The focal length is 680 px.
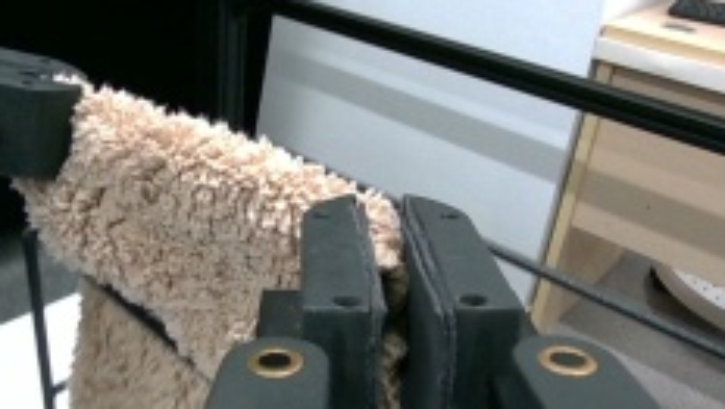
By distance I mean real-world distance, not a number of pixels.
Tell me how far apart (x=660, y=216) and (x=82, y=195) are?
1.316 meters

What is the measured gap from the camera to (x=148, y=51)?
150.9cm

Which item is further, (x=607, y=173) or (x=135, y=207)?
(x=607, y=173)

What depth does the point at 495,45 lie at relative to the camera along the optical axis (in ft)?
4.442

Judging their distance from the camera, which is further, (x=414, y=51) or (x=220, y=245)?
(x=414, y=51)

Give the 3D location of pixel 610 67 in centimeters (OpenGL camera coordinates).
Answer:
(44.7, 24.9, -125.6)

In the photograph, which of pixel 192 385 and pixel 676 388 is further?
pixel 676 388

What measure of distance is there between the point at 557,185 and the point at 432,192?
0.301 m

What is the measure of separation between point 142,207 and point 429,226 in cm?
8.1

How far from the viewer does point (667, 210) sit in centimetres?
130.3

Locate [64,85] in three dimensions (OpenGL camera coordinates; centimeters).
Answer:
(-7.1, 2.8, -15.6)

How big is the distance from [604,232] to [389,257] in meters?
1.381

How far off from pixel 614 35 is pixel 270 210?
4.020 feet

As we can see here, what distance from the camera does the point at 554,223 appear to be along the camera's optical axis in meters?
1.433

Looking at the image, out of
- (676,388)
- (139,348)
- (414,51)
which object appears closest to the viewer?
(139,348)

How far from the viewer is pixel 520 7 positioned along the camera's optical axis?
1.303 m

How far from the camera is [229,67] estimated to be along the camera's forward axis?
57.63 inches

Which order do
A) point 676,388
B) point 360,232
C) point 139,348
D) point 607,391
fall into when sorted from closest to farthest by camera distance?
point 607,391
point 360,232
point 139,348
point 676,388

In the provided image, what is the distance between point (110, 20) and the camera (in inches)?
55.25

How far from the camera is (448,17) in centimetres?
139.8

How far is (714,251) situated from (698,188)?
119 millimetres

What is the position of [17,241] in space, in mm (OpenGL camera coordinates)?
(-890, -96, -1688)

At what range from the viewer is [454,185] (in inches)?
60.45
